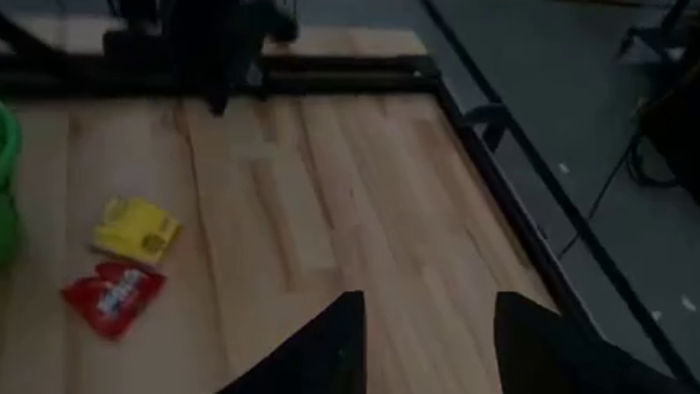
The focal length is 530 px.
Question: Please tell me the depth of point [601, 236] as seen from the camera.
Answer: 197 centimetres

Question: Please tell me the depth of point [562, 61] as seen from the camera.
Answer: 285 centimetres

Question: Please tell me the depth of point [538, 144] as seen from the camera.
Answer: 230 centimetres

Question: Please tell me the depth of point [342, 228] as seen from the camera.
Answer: 64 centimetres

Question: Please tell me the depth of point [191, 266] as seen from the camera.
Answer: 57 centimetres

